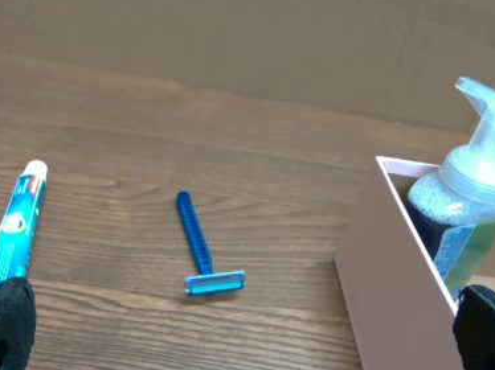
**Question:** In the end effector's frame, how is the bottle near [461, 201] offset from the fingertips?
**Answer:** Right by 13.4 centimetres, down by 7.7 centimetres, forward by 15.8 centimetres.

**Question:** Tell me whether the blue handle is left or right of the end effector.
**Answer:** Left.

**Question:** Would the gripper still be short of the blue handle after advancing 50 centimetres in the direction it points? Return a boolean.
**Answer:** False

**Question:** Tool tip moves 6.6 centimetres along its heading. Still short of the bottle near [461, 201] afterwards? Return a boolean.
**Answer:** True

